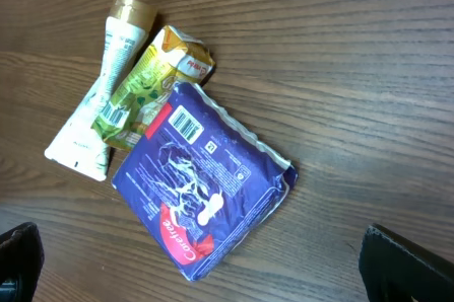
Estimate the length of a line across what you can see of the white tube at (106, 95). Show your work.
Real size ≈ 19.9 cm
Edge pixels: (73, 168), (148, 5)
Size in the image = √((148 − 73)² + (168 − 5)²) = 179 px
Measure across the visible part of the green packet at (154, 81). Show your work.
Real size ≈ 13.1 cm
Edge pixels: (101, 135), (197, 39)
Size in the image = √((197 − 101)² + (135 − 39)²) = 136 px
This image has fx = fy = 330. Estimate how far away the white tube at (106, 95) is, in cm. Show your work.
Depth = focal length × real size ÷ size in the image = 330 × 19.9 ÷ 179 = 36.7 cm
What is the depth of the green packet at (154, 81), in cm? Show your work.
Depth = focal length × real size ÷ size in the image = 330 × 13.1 ÷ 136 = 31.8 cm
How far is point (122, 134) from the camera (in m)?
0.320
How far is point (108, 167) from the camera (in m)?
0.396
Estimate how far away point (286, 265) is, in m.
0.291
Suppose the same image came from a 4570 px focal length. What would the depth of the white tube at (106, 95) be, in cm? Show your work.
Depth = focal length × real size ÷ size in the image = 4570 × 19.9 ÷ 179 = 508.1 cm
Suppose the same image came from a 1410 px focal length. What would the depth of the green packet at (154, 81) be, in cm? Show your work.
Depth = focal length × real size ÷ size in the image = 1410 × 13.1 ÷ 136 = 135.8 cm
